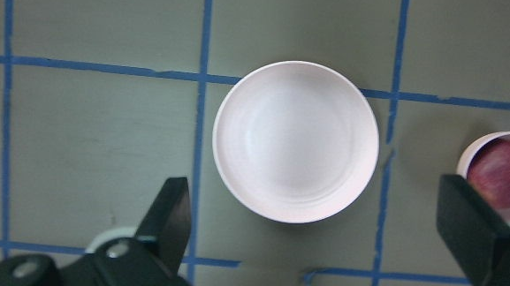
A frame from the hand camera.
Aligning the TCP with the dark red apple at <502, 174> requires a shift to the right.
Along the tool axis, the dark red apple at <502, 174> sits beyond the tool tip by 0.301 meters.
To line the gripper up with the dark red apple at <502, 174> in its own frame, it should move 0.234 meters right and 0.125 meters down.
